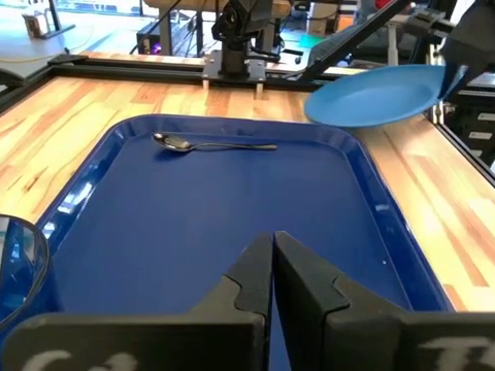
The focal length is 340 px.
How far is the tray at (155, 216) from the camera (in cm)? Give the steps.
True size ~ 34.7 cm
Edge pixels: (43, 216), (399, 212)
Size in the image = sqrt((399 - 43)**2 + (216 - 212)**2) = 356 px
Depth = focal length * true size / size in the image = 340 * 34.7 / 356 = 33.1 cm
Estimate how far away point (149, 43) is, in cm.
246.2
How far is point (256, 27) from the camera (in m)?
0.602
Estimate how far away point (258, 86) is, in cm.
65.0
